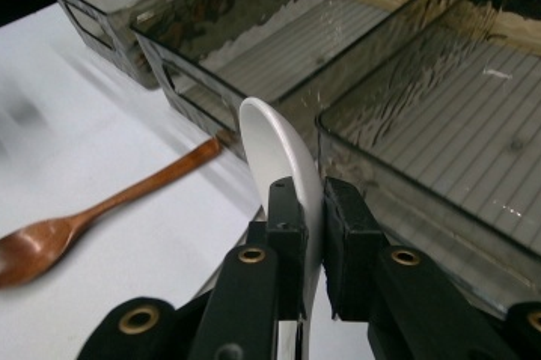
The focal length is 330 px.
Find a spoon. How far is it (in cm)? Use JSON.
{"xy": [14, 259], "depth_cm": 21.3}
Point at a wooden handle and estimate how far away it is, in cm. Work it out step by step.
Position in the image: (210, 148)
Endpoints: (77, 225), (218, 144)
Span in the image = sqrt((218 - 77)^2 + (225 - 144)^2) = 163 px
Physical span: about 11.3 cm
Distance = focal length * physical span / span in the image = 330 * 11.3 / 163 = 22.9 cm
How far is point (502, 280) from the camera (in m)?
0.131
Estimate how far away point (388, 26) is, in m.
0.207
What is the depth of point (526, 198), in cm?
20.4
